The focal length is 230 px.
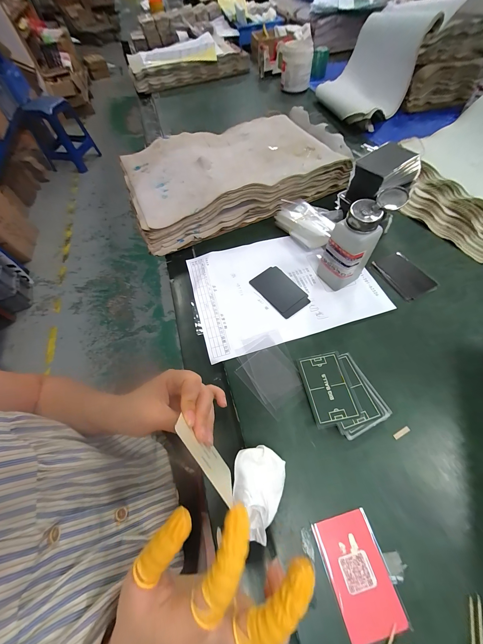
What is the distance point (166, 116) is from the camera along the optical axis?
0.811 metres

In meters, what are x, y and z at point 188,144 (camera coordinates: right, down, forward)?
(-0.113, -0.378, 0.495)

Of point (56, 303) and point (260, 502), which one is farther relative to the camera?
point (56, 303)

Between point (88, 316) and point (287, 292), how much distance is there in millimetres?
1303

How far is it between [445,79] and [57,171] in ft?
8.813

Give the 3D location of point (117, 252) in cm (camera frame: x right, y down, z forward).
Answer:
(-82.5, -46.2, 154.4)

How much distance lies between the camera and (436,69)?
64.5 centimetres

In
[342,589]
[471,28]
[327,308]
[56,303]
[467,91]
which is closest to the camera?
[342,589]

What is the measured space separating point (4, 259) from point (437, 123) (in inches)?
76.67

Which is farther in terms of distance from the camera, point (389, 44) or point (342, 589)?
point (389, 44)

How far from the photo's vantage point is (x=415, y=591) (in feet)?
0.706

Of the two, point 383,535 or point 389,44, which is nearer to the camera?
point 383,535

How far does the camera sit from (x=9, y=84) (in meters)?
1.678

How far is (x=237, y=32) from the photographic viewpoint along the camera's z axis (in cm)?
110.2

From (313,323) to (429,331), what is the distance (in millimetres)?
161

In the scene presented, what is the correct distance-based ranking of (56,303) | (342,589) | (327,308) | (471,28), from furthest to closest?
(56,303), (471,28), (327,308), (342,589)

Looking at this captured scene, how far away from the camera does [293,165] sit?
1.490 ft

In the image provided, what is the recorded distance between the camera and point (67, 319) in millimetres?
1311

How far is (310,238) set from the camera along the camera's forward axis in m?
0.424

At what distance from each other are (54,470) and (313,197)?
0.589 metres

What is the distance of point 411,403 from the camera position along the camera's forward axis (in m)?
0.295

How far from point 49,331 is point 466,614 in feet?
5.522

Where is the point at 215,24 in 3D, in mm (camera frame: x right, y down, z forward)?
(-128, -1441, 1128)
